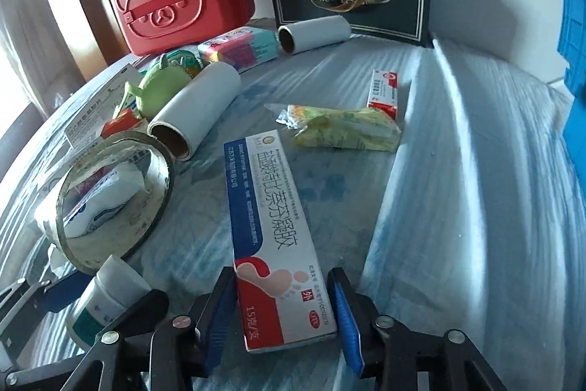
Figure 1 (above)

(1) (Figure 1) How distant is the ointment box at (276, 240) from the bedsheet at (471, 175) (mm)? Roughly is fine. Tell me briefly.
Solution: Roughly 131 millimeters.
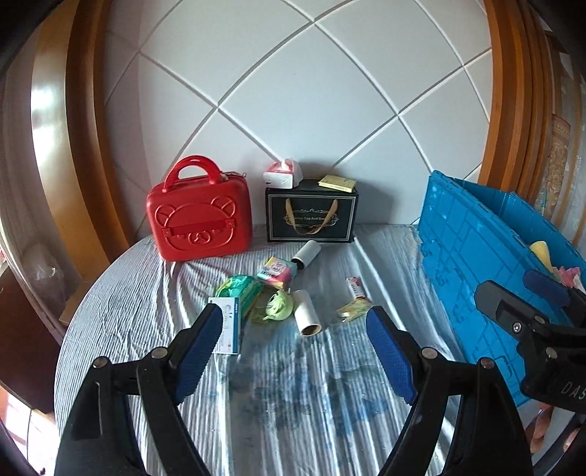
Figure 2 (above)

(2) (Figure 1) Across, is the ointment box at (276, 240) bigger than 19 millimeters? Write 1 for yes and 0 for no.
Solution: 1
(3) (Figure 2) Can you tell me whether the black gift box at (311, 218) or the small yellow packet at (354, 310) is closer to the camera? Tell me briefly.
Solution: the small yellow packet
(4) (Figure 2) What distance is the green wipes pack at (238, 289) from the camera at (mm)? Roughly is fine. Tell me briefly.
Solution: The depth is 511 millimeters.
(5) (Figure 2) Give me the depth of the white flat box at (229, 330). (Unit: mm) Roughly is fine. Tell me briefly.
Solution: 421 millimeters from the camera.
